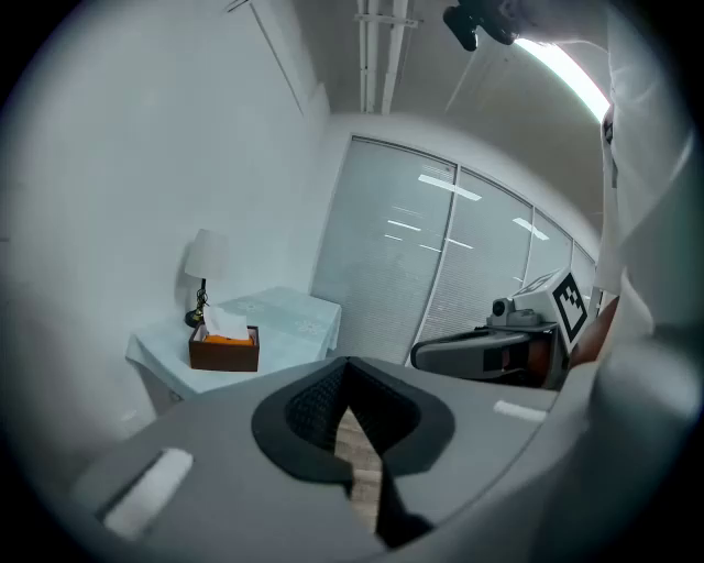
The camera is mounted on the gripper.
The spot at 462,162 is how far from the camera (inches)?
about 53 inches
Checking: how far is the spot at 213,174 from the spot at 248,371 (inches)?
about 31 inches
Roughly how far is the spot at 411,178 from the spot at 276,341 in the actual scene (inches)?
about 67 inches
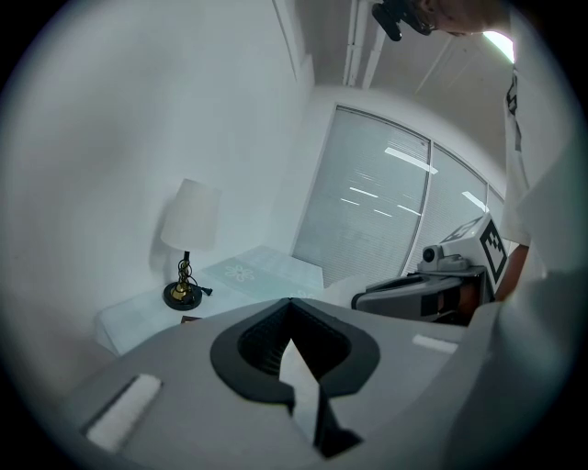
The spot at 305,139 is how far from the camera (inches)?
about 48 inches
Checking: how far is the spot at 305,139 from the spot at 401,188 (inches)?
about 41 inches
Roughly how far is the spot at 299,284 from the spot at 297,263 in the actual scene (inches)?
about 14 inches
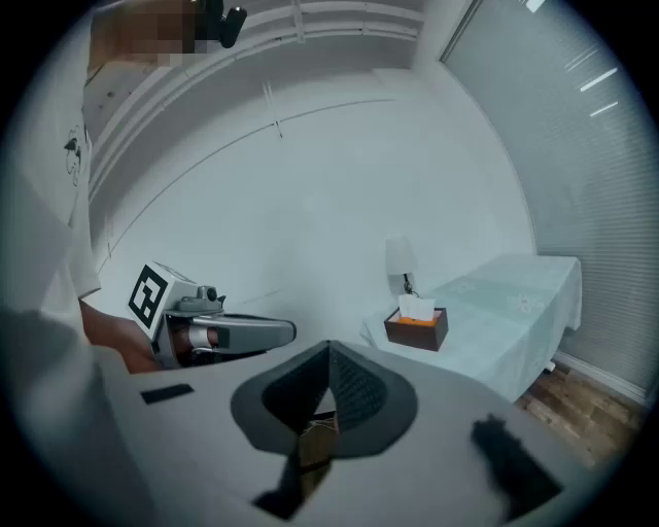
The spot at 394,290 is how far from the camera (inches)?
about 34 inches
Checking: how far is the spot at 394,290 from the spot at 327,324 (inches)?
about 17 inches
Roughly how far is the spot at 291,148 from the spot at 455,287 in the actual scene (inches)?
about 51 inches
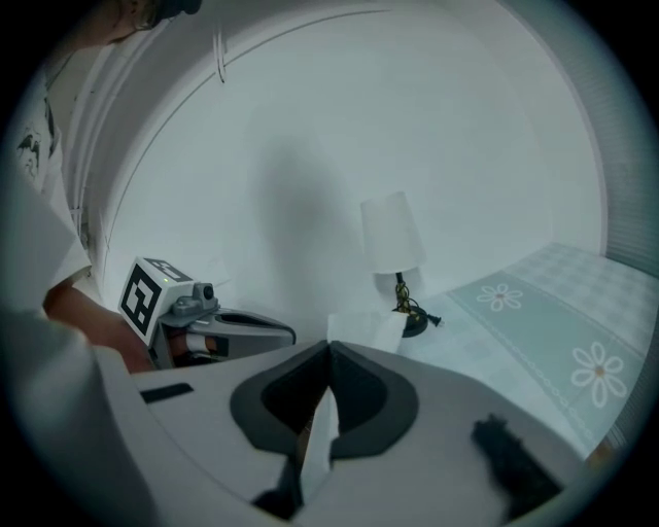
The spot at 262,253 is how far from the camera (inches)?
about 22 inches
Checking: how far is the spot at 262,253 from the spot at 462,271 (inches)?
about 30 inches
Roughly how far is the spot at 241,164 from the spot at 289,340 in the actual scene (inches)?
about 25 inches
